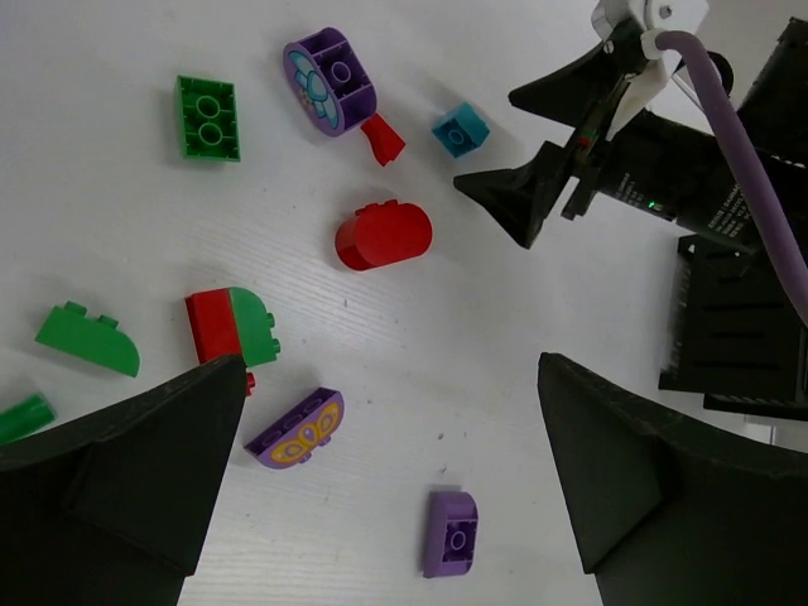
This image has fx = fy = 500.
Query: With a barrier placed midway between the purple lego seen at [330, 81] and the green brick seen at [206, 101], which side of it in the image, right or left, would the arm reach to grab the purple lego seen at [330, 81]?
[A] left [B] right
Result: B
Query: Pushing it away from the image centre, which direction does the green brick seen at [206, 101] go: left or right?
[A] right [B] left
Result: B
